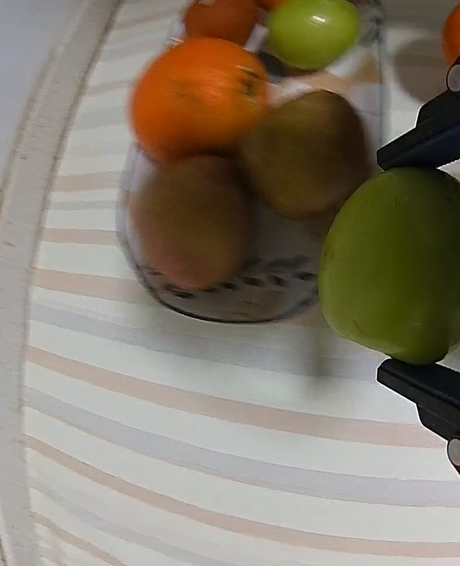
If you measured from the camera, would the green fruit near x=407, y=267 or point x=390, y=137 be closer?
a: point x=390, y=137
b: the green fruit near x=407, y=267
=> b
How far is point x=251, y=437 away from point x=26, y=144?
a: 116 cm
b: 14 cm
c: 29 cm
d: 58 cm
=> c
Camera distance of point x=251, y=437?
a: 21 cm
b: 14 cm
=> a
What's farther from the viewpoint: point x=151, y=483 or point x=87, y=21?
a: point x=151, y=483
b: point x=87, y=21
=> b
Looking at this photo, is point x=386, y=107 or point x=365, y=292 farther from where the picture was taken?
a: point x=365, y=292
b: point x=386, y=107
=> b
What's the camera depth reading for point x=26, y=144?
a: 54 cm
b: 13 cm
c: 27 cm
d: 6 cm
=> c
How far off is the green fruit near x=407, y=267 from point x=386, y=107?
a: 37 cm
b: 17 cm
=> b
